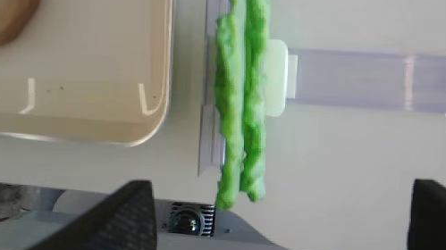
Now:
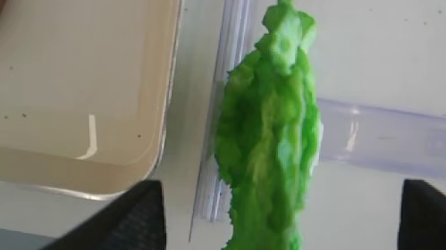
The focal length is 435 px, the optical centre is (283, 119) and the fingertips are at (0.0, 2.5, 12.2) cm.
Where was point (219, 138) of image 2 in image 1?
[217, 89]
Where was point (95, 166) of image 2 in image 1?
[118, 125]
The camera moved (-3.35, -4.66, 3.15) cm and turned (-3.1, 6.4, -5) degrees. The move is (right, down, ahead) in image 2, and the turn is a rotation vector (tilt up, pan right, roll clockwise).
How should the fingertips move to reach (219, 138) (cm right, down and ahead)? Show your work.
In image 1: (217, 89)
Lens distortion: small
Without the rotation = (217, 89) rotated by (3.1, -6.4, 5) degrees = (170, 56)
Shift in y = 56 - 138 = -82 px
Pixels from centre = 56 - 119 = -63 px
Depth = (focal length * move down - pixels from centre * move ahead) / shift = (435 * (-4.66) - (-63) * 3.15) / (-82) = (-2027.1 - (-198.45)) / (-82) = -1828.65 / (-82) = 22.3 cm
Right of the camera = (x - centre x) * depth / focal length = (219 - 283) * 22.3 / 435 = -3.3 cm
Down from the camera = (y - centre y) * depth / focal length = (138 - 119) * 22.3 / 435 = 1.0 cm
Offset = (right, down, depth) - fingertips = (-3.3, 1.0, 22.3) - (0.0, 2.5, 12.2) = (-3.3, -1.5, 10.1) cm
If I closed now, would that point be between the fingertips? no
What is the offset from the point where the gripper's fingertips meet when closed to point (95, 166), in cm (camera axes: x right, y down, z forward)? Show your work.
In image 1: (118, 125)
Lens distortion: small
Without the rotation = (118, 125) rotated by (3.1, -6.4, 5) degrees = (61, 84)
Shift in y = 84 - 166 = -82 px
Pixels from centre = 84 - 119 = -35 px
Depth = (focal length * move down - pixels from centre * move ahead) / shift = (435 * (-4.66) - (-35) * 3.15) / (-82) = (-2027.1 - (-110.25)) / (-82) = -1916.85 / (-82) = 23.4 cm
Right of the camera = (x - centre x) * depth / focal length = (95 - 283) * 23.4 / 435 = -10.1 cm
Down from the camera = (y - centre y) * depth / focal length = (166 - 119) * 23.4 / 435 = 2.5 cm
Offset = (right, down, depth) - fingertips = (-10.1, 2.5, 23.4) - (0.0, 2.5, 12.2) = (-10.1, 0.0, 11.2) cm
If I closed now, would that point be between the fingertips? no
